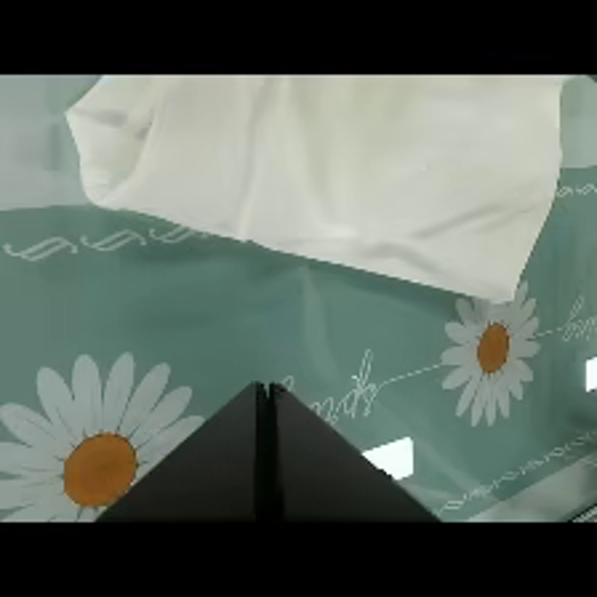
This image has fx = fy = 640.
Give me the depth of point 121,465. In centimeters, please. Depth: 32.3 cm.
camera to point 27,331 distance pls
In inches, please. 11.5 in.
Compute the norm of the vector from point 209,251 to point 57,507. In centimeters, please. approx 14.8 cm
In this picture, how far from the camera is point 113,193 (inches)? Point 113,193 sits about 12.2 in away.
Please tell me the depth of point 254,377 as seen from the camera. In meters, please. Roughly 0.365 m from the viewpoint.
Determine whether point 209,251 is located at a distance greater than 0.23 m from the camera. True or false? True
